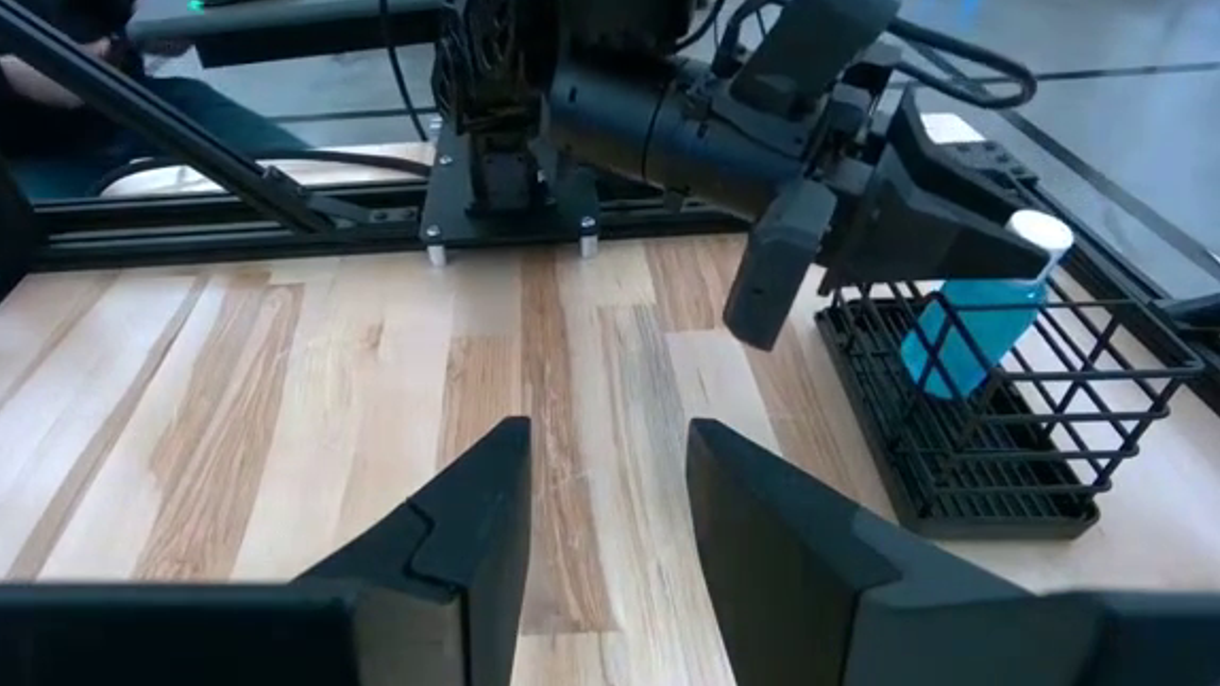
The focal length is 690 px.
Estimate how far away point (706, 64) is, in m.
0.29
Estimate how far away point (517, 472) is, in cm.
8.4
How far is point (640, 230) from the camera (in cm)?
49.9
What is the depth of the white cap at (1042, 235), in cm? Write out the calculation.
True span ≈ 2.3 cm
Edge pixels: (1029, 211), (1057, 261)
Apparent span = sqrt((1057 - 1029)^2 + (261 - 211)^2) = 57 px
Depth = focal length * true span / apparent span = 690 * 2.3 / 57 = 27.8 cm
